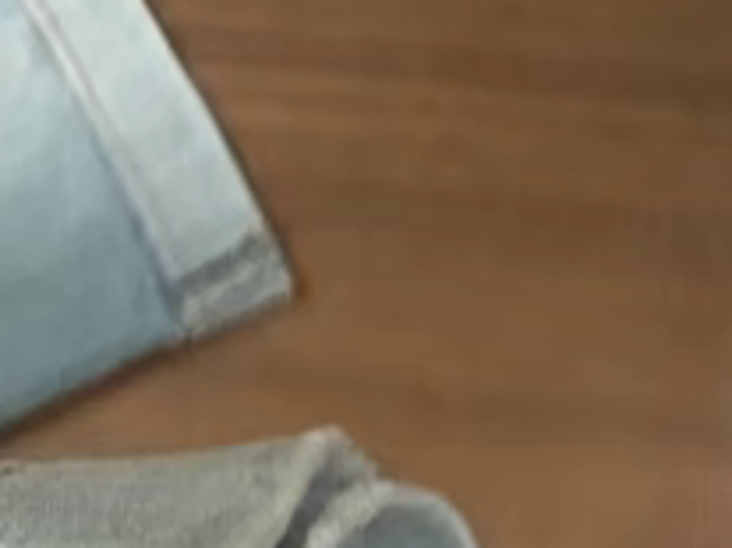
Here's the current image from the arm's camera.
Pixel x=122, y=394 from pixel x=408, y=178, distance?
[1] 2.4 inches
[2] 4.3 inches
[2]
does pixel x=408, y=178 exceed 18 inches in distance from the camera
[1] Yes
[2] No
[2]
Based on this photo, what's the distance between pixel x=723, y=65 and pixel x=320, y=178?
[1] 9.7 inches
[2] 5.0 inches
[2]
